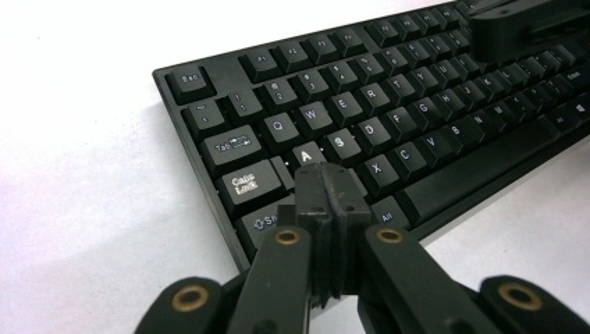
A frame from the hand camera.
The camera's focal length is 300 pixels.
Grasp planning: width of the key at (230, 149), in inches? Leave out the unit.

0.7

